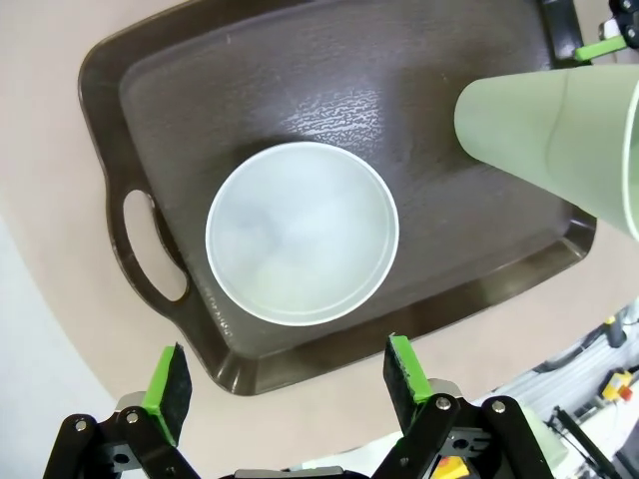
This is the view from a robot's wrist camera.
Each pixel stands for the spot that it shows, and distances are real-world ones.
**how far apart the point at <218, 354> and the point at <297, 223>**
128 millimeters

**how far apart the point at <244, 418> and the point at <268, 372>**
83 millimeters

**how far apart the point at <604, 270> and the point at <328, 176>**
382 millimeters

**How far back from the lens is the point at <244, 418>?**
330 millimeters

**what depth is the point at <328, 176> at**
230 millimeters

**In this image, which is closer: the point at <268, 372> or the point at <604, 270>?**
The point at <268, 372>

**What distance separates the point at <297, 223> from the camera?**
249 millimeters

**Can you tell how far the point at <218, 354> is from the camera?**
281 millimeters

